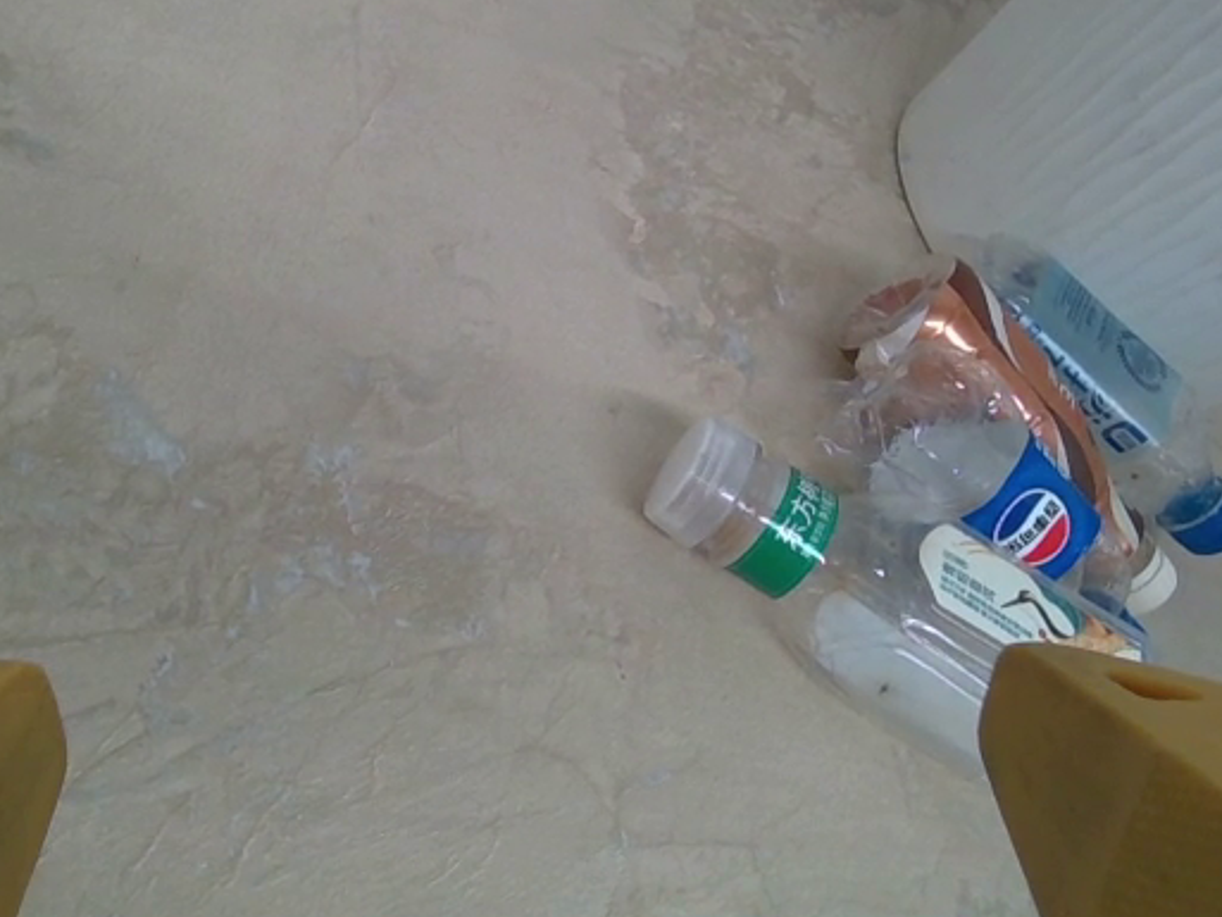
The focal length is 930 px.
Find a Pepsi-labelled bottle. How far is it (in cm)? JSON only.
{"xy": [1027, 506], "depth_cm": 30.3}
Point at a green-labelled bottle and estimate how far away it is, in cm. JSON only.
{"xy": [765, 518], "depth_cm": 28.3}
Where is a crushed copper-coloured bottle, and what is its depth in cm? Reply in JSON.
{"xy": [937, 334], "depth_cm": 33.5}
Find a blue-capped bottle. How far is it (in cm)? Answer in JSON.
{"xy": [1111, 375], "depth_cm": 37.6}
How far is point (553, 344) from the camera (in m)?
0.330
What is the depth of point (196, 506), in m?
0.252
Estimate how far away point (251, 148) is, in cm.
31.4
